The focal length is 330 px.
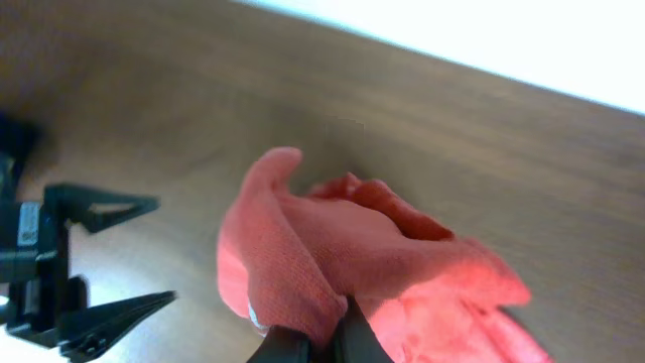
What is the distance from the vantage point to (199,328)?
0.449 m

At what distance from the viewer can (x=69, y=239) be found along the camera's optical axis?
281 millimetres

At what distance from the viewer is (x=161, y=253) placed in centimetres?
48.2

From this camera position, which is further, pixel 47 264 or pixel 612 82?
pixel 612 82

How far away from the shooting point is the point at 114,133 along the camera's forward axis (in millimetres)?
542

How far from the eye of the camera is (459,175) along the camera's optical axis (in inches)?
17.65

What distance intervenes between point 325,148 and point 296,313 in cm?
41.9

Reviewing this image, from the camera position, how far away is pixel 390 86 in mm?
493

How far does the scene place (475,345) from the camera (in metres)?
0.382

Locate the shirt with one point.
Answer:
(343, 242)

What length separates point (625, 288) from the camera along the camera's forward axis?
1.284 feet

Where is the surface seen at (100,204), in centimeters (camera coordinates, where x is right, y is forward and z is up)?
(-20.2, 29.8, -2.2)

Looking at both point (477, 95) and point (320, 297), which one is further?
point (477, 95)

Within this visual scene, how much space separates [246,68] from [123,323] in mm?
407

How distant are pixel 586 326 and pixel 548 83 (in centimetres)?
31.8

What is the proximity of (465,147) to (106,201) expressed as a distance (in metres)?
0.435

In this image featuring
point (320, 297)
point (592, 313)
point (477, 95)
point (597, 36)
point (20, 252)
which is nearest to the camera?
point (320, 297)

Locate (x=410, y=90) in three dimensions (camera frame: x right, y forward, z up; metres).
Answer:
(0.136, 0.487, 0.134)
